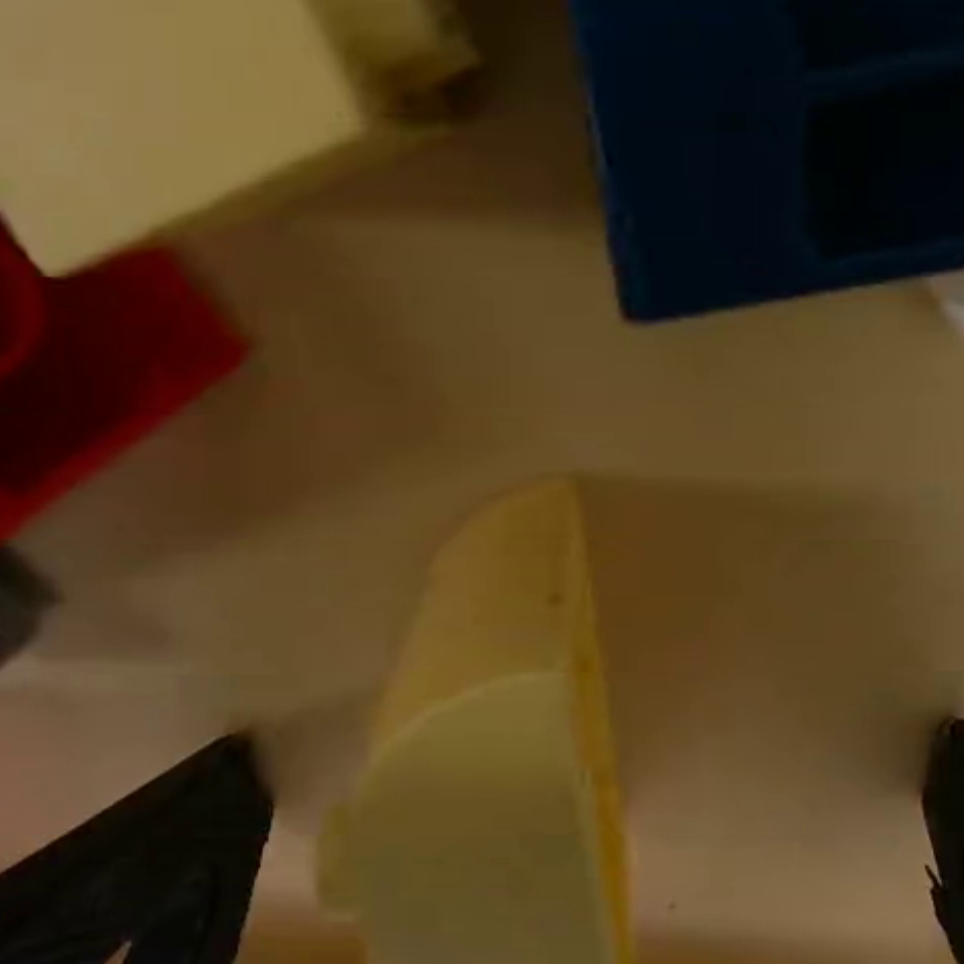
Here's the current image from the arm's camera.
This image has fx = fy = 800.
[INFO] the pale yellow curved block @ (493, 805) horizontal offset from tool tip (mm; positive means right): -7
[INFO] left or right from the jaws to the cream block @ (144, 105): left
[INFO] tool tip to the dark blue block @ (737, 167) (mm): 77
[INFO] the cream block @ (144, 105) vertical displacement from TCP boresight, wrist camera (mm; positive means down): -72
